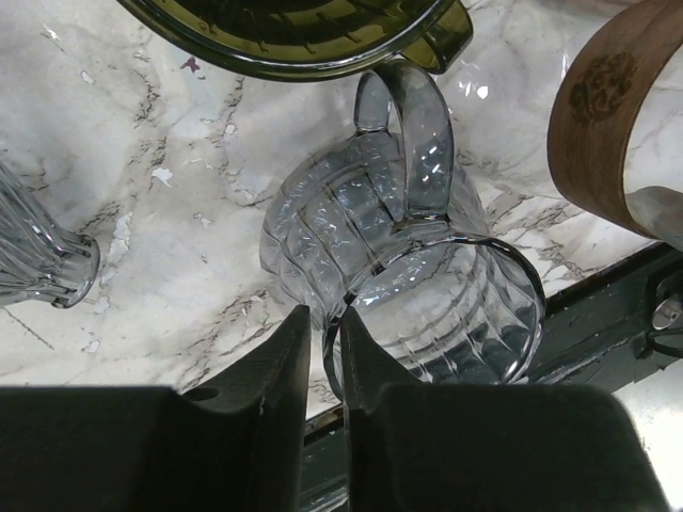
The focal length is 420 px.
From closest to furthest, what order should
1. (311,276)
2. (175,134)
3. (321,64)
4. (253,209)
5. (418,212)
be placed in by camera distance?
(321,64) < (418,212) < (311,276) < (175,134) < (253,209)

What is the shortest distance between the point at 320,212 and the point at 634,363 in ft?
1.110

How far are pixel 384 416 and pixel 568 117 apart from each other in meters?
0.132

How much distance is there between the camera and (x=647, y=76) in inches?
4.34

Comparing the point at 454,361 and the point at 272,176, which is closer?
the point at 454,361

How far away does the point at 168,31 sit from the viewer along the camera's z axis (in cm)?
9.0

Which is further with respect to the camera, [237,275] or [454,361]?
[237,275]

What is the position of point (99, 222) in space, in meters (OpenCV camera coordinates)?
(-0.107, -0.017, 0.181)

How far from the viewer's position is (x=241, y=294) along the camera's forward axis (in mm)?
218

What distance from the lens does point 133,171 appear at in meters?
0.176

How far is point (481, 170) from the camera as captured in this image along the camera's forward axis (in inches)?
8.95

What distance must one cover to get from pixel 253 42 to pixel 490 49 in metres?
0.142

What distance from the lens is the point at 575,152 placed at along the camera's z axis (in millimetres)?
131

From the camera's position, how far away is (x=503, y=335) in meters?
0.164

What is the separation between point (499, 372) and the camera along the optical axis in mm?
161

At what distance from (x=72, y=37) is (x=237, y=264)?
11.1 centimetres

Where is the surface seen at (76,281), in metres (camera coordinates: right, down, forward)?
(-0.106, 0.008, 0.164)
